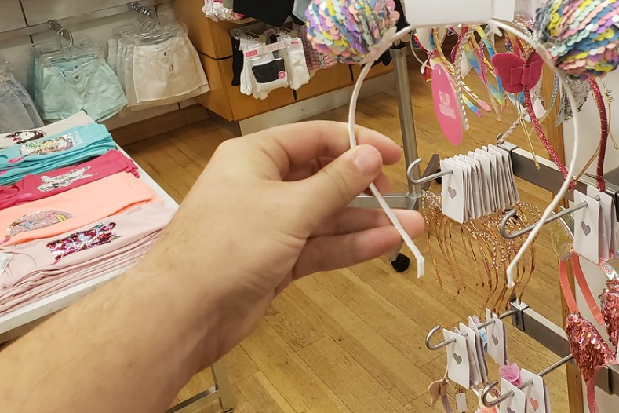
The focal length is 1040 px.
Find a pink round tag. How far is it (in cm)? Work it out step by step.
Location: (447, 105)
Edge pixels: (437, 64), (456, 144)
Size in the image = sqrt((456 - 437)**2 + (144 - 64)**2) = 82 px
Real size ~ 7.2 cm
Depth = focal length * real size / size in the image = 1040 * 7.2 / 82 = 91.3 cm
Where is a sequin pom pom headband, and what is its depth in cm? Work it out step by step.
Location: (555, 40)
Edge pixels: (310, 38), (617, 63)
Size in the image = sqrt((617 - 310)**2 + (63 - 38)**2) = 308 px
Real size ~ 18.0 cm
Depth = focal length * real size / size in the image = 1040 * 18.0 / 308 = 60.8 cm
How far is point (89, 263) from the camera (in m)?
1.344
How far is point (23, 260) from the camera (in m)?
1.316
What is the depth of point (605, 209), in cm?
90.7
